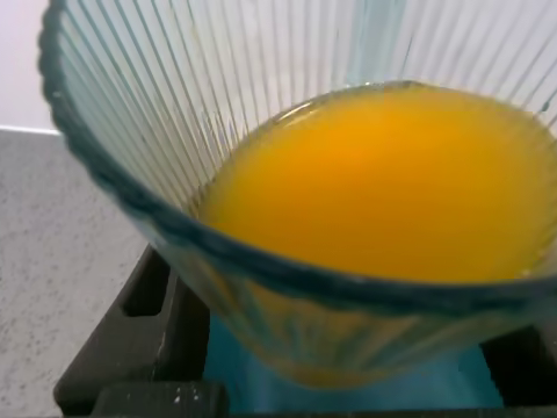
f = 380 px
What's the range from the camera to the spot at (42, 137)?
51.3 centimeters
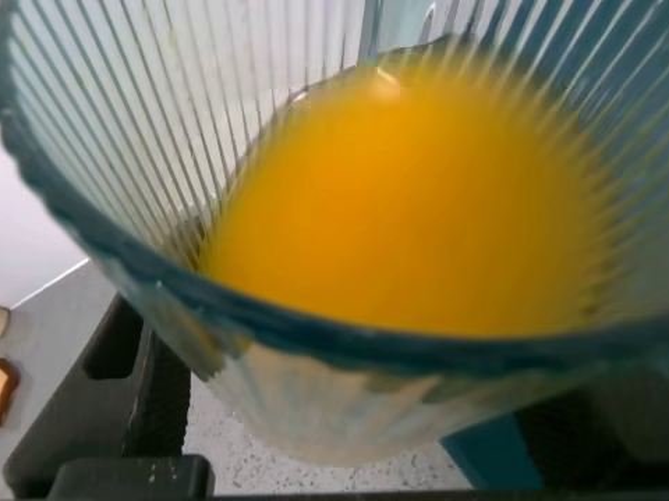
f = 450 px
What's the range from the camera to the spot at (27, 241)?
59.5 centimeters
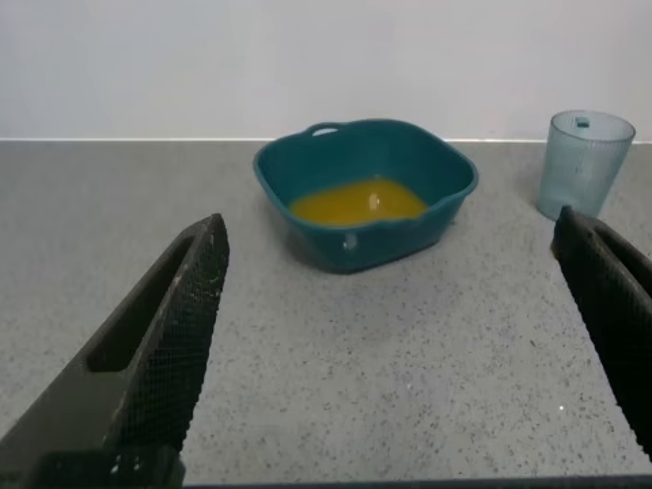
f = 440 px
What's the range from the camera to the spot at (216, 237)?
11.3 centimeters
